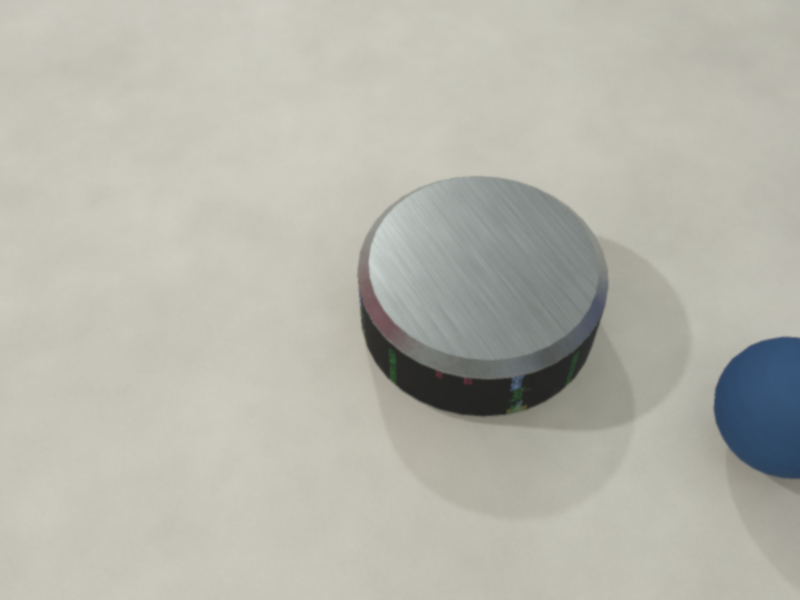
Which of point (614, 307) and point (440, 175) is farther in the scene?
point (440, 175)

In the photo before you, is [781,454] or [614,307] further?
[614,307]

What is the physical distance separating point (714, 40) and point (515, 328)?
0.705 ft

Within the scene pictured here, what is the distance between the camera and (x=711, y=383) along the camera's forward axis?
315 mm

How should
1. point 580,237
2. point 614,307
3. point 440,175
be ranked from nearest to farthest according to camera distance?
point 580,237
point 614,307
point 440,175

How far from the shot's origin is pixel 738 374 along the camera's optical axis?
0.912 ft

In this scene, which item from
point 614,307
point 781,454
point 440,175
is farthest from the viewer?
point 440,175

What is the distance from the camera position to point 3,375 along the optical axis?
0.319 m

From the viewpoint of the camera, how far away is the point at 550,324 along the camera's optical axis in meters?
0.288

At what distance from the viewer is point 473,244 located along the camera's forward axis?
307mm

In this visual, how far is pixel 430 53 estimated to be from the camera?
0.415m

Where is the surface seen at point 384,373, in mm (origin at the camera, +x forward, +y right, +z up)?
(312, -5, -25)

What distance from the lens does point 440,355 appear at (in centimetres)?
28.3

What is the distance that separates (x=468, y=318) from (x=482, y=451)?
0.047m

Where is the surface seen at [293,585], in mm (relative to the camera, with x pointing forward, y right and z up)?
(276, -33, -88)

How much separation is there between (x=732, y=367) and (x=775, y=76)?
184 mm

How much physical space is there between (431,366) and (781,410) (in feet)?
0.344

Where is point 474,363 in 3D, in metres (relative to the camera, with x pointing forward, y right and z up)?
(0.281, 0.023, -0.020)

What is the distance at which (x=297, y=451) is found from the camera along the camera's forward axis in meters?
0.302

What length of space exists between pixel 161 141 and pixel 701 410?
0.243m

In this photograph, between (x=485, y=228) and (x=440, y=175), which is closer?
(x=485, y=228)

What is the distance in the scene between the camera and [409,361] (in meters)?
0.290

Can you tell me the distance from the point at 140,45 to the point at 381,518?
0.257 meters
